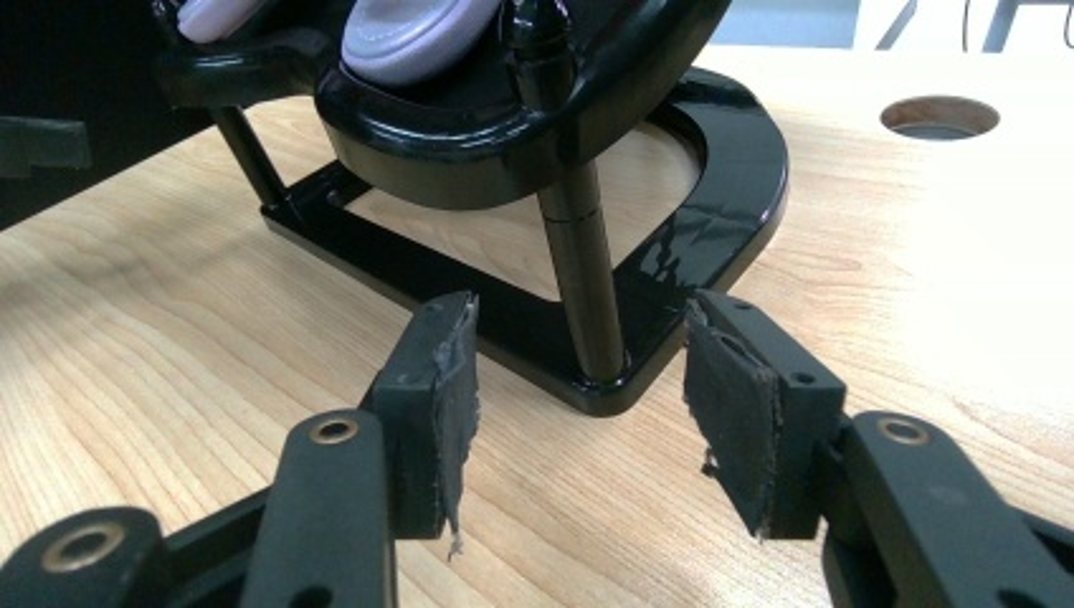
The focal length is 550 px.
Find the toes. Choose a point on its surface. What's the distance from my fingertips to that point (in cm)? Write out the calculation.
Where the fingertips would meet: at (579, 335), depth ≈ 11.2 cm
Toes: at (406, 31), depth ≈ 14.9 cm
Forward = object depth - fingertip depth = 14.9 - 11.2 = 3.7 cm
Right of the fingertips ≈ -4.4 cm
Down from the fingertips ≈ -8.0 cm
Total distance = √(forward² + right² + down²) = √(3.7² + (-4.4)² + (-8.0)²) = 9.9 cm
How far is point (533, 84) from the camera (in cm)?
11.9
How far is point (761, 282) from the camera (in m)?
0.217
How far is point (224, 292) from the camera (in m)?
0.295
